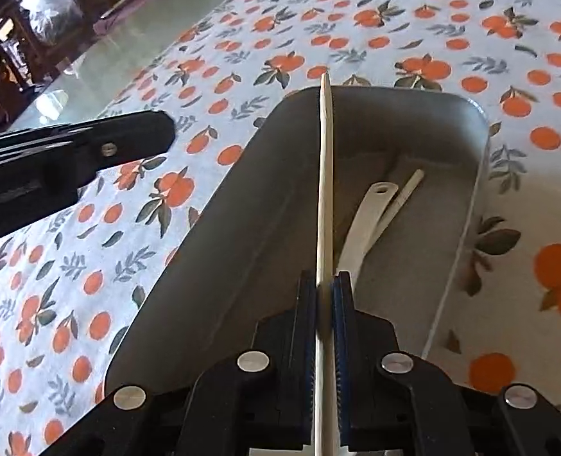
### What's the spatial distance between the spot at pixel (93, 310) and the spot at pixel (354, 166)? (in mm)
That's roughly 210 millimeters.

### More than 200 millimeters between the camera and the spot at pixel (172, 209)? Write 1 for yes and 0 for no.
1

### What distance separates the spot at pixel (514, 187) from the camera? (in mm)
The camera is 196 millimeters from the spot at pixel (514, 187).

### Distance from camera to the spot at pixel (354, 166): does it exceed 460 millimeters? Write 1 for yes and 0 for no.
0

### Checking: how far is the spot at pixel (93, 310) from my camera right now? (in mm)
Approximately 261 millimeters.

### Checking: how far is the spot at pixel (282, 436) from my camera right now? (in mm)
It's 70 millimeters away.

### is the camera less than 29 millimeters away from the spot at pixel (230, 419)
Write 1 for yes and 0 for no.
0

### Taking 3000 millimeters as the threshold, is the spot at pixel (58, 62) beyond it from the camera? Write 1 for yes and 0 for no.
0

